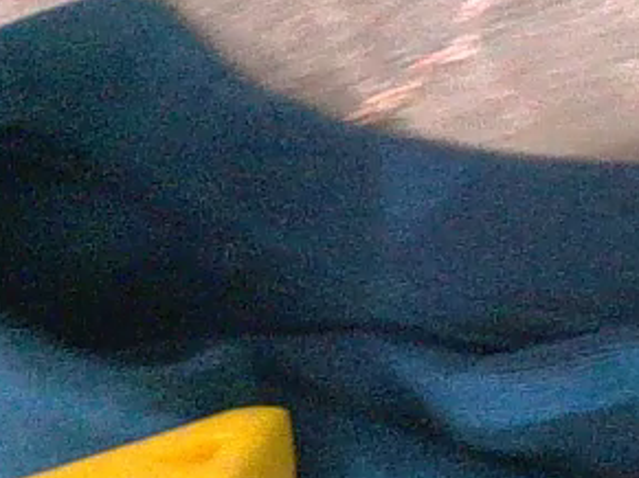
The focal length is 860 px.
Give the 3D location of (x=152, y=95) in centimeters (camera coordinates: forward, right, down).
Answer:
(13.3, -2.5, -2.2)

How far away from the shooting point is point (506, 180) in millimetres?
106

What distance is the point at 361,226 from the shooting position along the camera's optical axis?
120 millimetres

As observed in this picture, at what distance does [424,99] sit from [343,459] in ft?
0.161

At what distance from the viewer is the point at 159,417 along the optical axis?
0.389 feet

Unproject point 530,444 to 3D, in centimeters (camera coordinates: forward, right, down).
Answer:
(10.8, 2.6, 2.5)

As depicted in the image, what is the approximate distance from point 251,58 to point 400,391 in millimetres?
52

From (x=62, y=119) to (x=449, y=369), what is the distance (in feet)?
0.232

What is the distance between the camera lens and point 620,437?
0.101m

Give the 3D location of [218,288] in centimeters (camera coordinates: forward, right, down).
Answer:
(13.5, -1.5, 0.7)

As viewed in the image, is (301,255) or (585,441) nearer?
(585,441)

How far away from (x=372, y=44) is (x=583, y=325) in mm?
46

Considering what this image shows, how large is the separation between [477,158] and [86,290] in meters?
0.068

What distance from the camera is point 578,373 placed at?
0.101 m

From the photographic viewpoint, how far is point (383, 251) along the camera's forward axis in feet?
0.391

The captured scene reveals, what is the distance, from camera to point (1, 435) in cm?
12.7

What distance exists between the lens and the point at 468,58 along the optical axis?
105mm

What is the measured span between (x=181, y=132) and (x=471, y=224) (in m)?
0.048

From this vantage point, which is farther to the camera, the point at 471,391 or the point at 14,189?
the point at 14,189

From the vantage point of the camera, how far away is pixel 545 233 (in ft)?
0.341

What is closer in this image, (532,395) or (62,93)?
(532,395)
